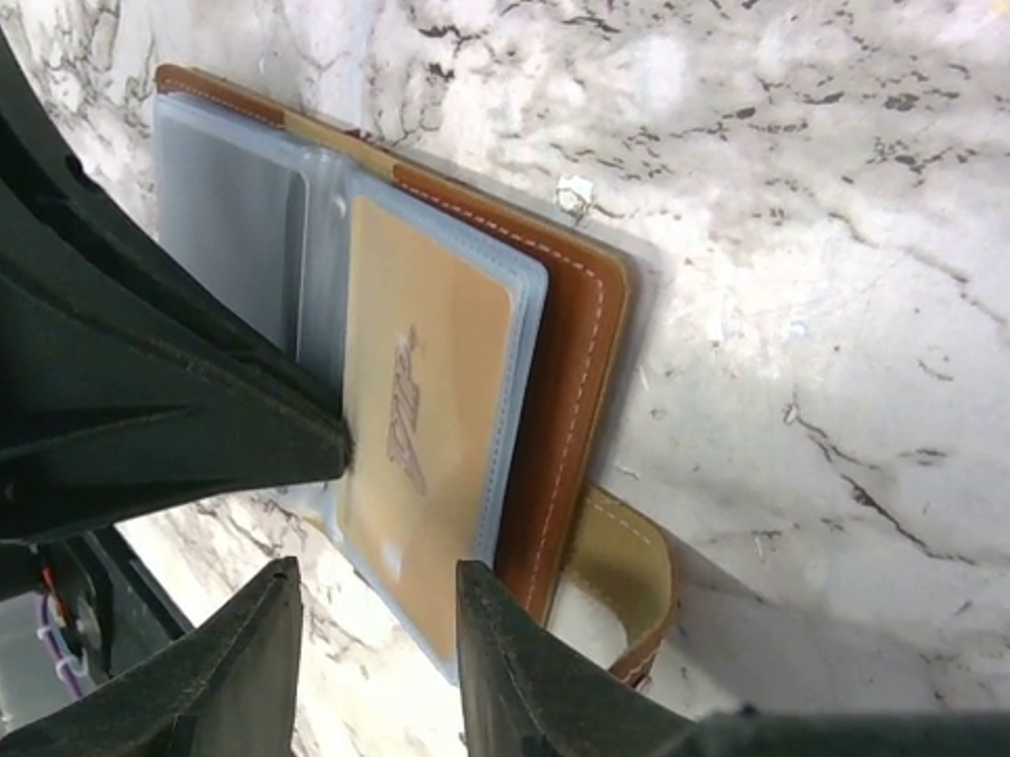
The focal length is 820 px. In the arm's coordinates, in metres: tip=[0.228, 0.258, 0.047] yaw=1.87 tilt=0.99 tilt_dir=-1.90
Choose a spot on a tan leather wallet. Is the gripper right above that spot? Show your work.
Tan leather wallet: at (565, 528)
Where the gripper would land: (464, 544)
Offset right in the image ≈ 0.019 m
Offset up in the image ≈ 0.008 m
Image right, in the arm's axes = (cos(yaw), sin(yaw)) = (cos(1.87), sin(1.87)) = (-0.295, 0.956)
Image up, in the arm's axes = (-sin(yaw), cos(yaw)) = (-0.956, -0.295)
Move = offset right × image right + offset up × image up = 0.019 × (-0.295, 0.956) + 0.008 × (-0.956, -0.295) = (-0.013, 0.016) m
Goal = tip + move = (0.228, 0.258) + (-0.013, 0.016) = (0.215, 0.274) m
Length of the move = √((-0.013)² + 0.016²) = 0.021 m
Lined up (within 0.02 m)? 0.021 ≥ 0.02, so no
